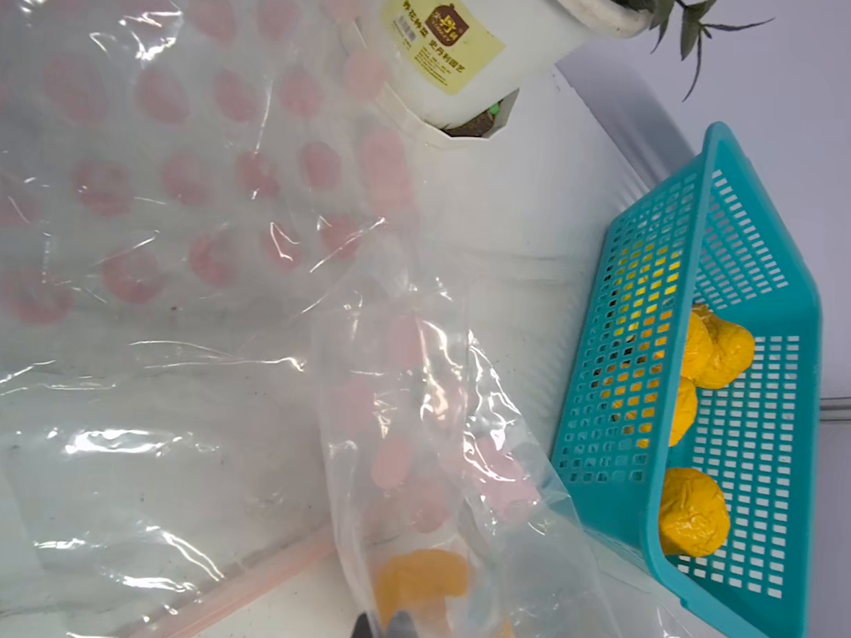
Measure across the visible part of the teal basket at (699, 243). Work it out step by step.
Physical size ≈ 30.4 cm
Opposite edges: (678, 596), (698, 157)
Apparent size = √((698 − 678)² + (596 − 157)²) = 439 px
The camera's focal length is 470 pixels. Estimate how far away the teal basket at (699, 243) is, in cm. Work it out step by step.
Depth = focal length × physical size ÷ apparent size = 470 × 30.4 ÷ 439 = 32.5 cm
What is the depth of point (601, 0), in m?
0.22
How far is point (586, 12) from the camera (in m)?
0.22
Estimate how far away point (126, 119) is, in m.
0.23
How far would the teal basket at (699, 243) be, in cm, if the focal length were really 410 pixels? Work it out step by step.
Depth = focal length × physical size ÷ apparent size = 410 × 30.4 ÷ 439 = 28.4 cm
